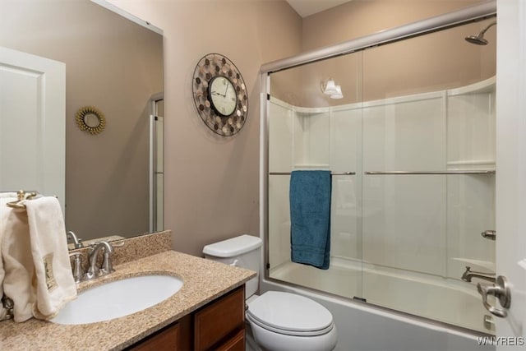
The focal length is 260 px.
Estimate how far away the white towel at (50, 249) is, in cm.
75.4
